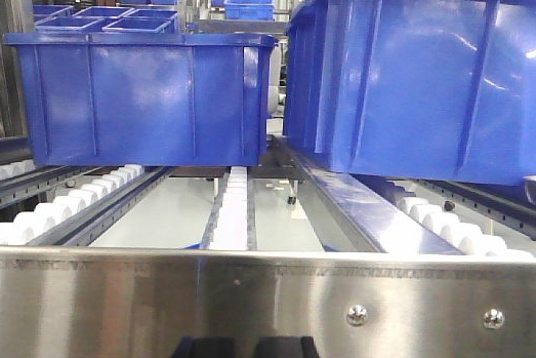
<question>9 cm: is the deep blue bin at (112, 100) wider than that? Answer yes or no.</question>
<answer>Yes</answer>
<question>Quick question, how long is the deep blue bin at (112, 100), in centimeters? Round it.</question>
<answer>32 cm</answer>
<question>How far from the camera would you say the deep blue bin at (112, 100) is, in centimeters? Round it.</question>
<answer>68 cm</answer>
